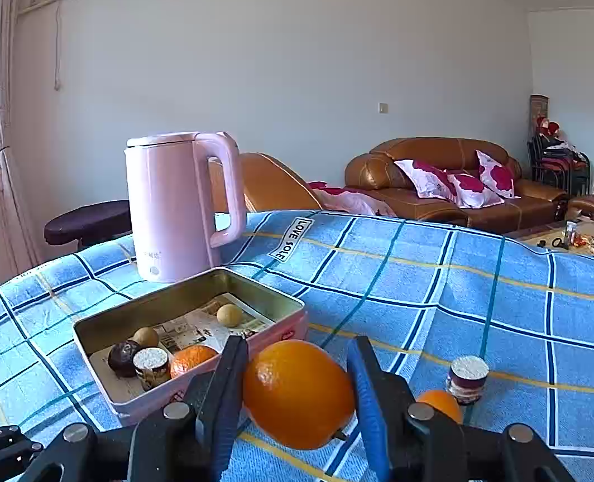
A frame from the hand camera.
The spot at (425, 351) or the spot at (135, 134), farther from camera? My answer is the spot at (135, 134).
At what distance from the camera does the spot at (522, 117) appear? Estimated at 3.4 meters.
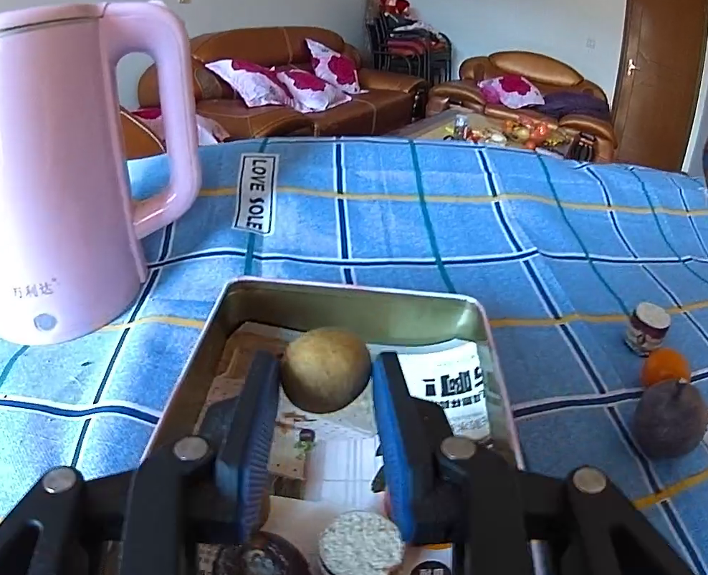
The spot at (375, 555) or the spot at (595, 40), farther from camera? My answer is the spot at (595, 40).
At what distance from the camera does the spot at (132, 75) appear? Estimated at 2.0 meters.
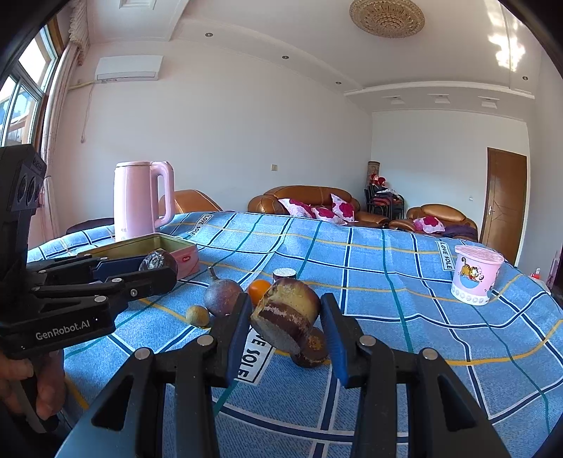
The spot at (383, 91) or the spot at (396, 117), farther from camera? My answer is the spot at (396, 117).
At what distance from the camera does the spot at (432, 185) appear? Estimated at 3.3 meters.
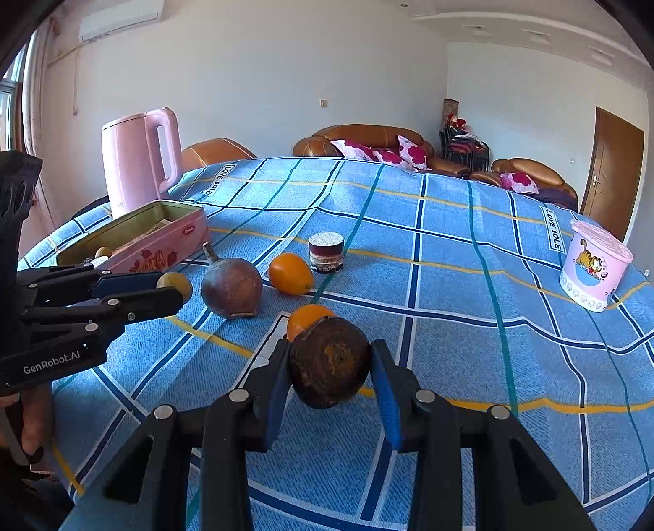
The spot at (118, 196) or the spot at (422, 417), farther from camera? My answer is the spot at (118, 196).
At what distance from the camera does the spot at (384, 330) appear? Estimated at 0.2 meters.
